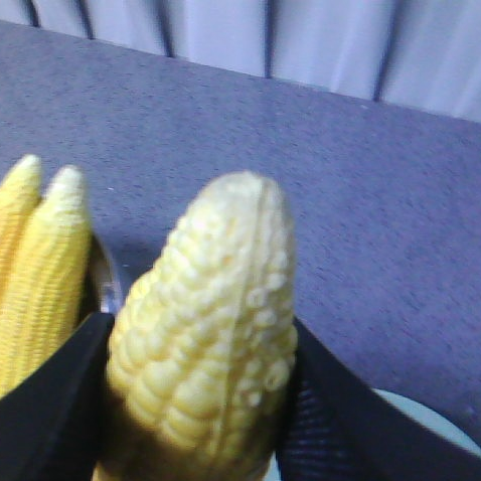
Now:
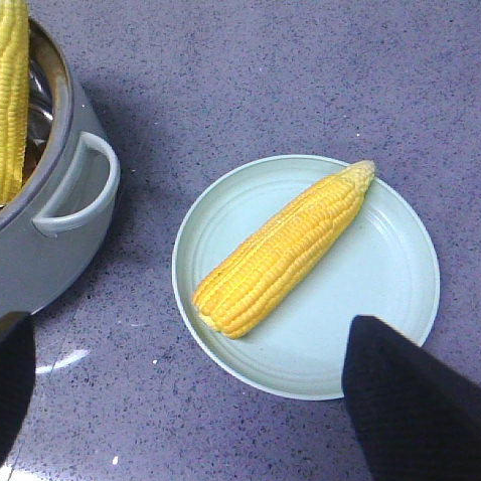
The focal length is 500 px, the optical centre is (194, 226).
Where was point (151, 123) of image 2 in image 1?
hidden
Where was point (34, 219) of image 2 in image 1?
out of view
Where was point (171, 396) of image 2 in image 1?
out of view
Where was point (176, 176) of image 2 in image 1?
hidden
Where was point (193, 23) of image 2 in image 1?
hidden
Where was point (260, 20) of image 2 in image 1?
[344, 187]
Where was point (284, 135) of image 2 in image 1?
[360, 342]
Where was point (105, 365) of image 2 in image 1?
out of view
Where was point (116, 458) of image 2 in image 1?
out of view
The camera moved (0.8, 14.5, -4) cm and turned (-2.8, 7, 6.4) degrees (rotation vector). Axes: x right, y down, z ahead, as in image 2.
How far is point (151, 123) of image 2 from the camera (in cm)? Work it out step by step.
Match in image 1: hidden, so can't triangulate
Depth ≈ 48.6 cm
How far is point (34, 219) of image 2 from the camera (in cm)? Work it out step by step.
Match in image 1: out of view, so can't triangulate
Depth ≈ 30.8 cm
